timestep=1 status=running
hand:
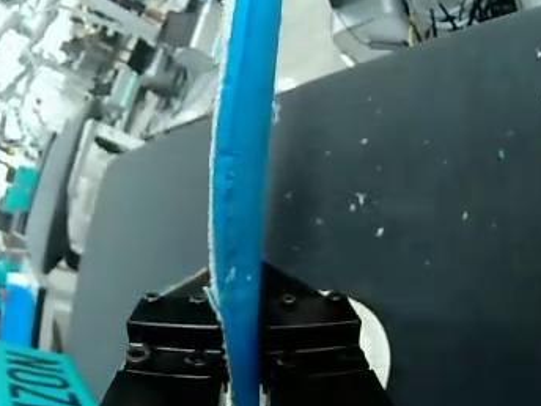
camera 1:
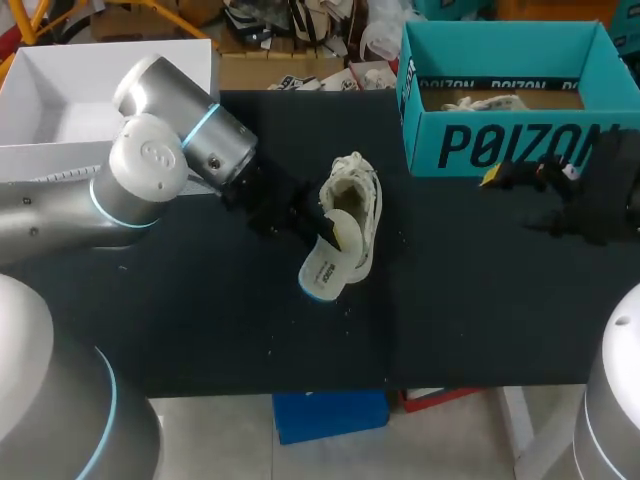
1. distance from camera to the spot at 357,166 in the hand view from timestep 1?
Approximately 20.4 cm.
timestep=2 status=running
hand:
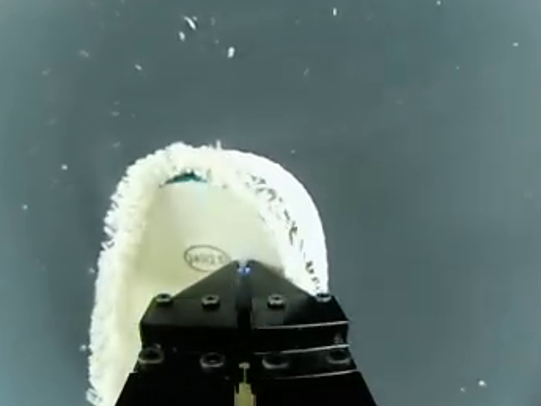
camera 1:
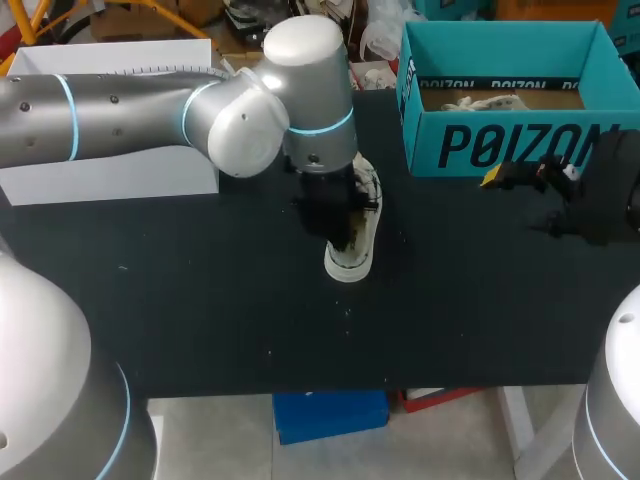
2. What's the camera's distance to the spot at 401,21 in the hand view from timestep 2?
That's 12.4 cm.
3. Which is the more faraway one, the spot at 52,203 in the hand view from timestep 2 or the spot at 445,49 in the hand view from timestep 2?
The more distant is the spot at 52,203 in the hand view from timestep 2.
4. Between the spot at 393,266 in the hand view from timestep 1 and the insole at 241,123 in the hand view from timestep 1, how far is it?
approx 14.0 cm
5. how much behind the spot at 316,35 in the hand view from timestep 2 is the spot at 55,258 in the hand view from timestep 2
Looks like 2.7 cm.
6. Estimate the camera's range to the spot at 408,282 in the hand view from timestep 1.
I'd say 16.2 cm.
